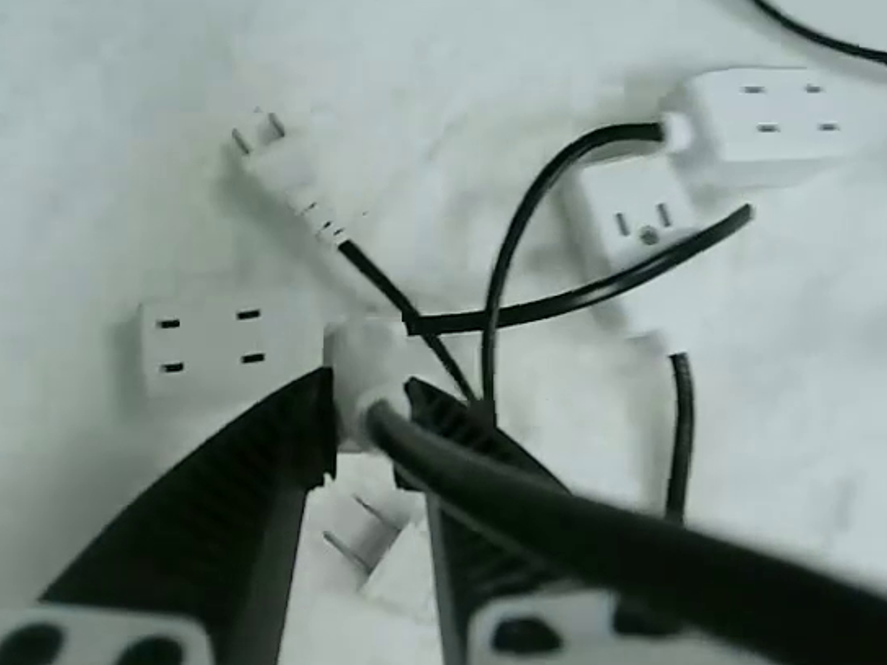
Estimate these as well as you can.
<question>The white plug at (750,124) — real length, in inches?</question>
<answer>2.4 inches</answer>
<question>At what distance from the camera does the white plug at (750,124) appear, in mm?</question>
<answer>222 millimetres</answer>
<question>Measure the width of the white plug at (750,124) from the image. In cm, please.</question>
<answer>3.7 centimetres</answer>
